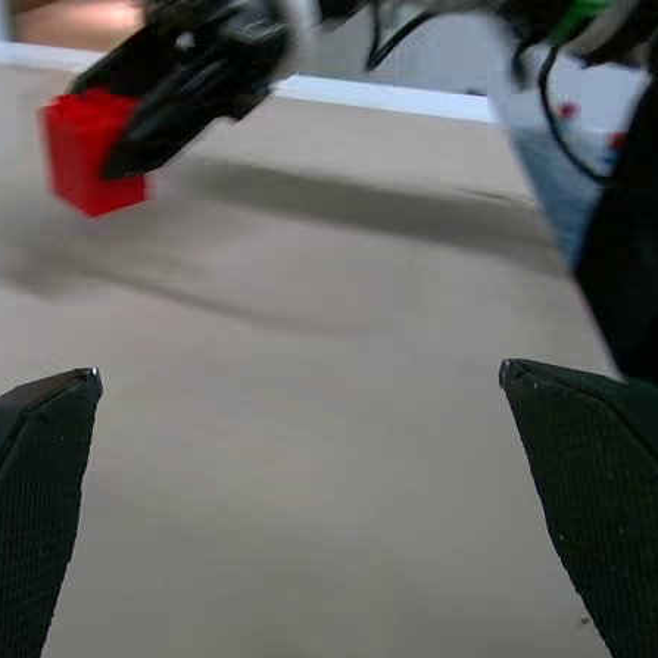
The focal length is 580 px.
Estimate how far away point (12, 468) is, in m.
0.066
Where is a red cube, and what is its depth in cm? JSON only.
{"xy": [89, 149], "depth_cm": 25.0}
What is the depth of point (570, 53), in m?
0.306
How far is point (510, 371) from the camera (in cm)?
10.4
